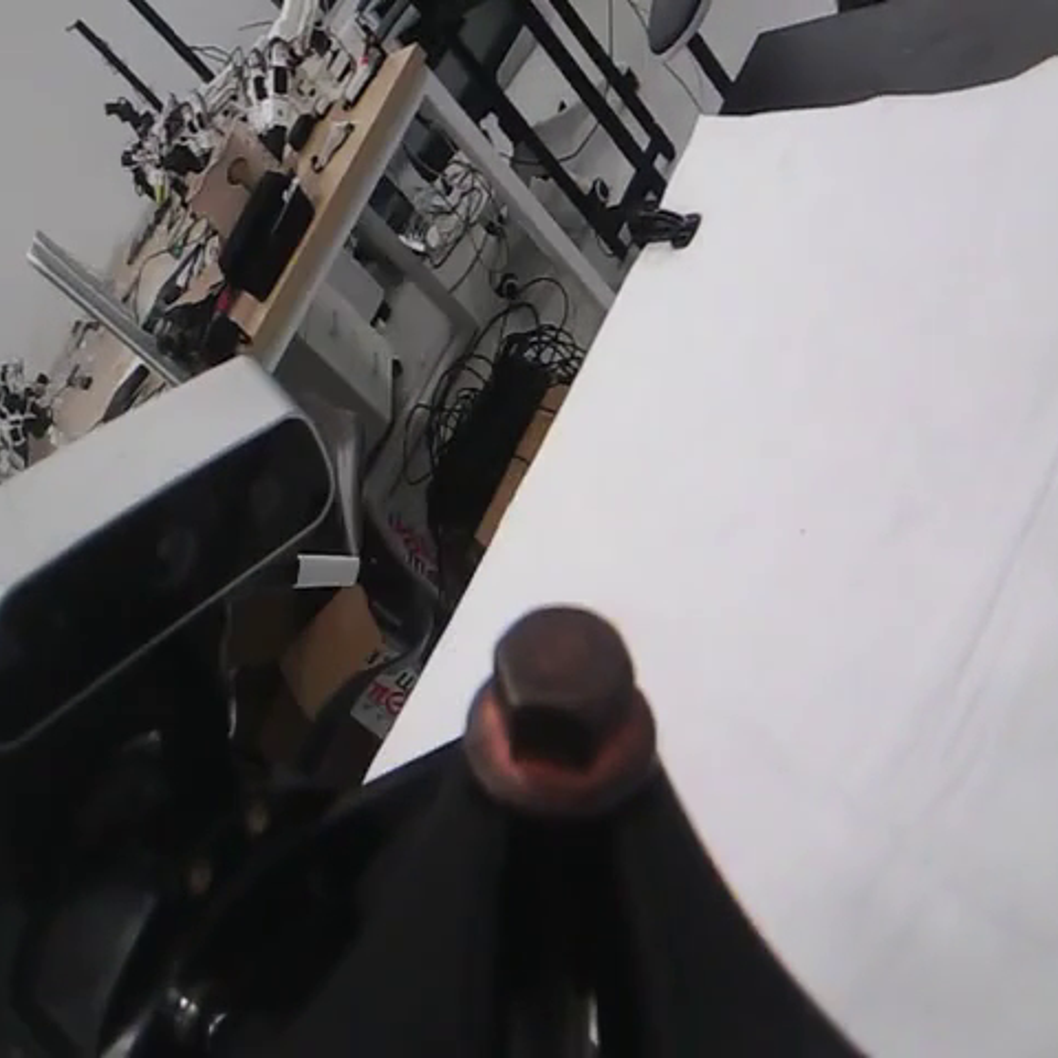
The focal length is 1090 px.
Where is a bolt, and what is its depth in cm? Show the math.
Pixel: (565, 677)
Opposite edges: (565, 609), (565, 765)
Span in the image = 765 - 609 = 156 px
Physical span: about 1.4 cm
Depth = focal length * physical span / span in the image = 1090 * 1.4 / 156 = 9.8 cm
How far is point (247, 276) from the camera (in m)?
1.43
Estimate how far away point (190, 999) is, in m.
0.16
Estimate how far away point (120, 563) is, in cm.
17.4
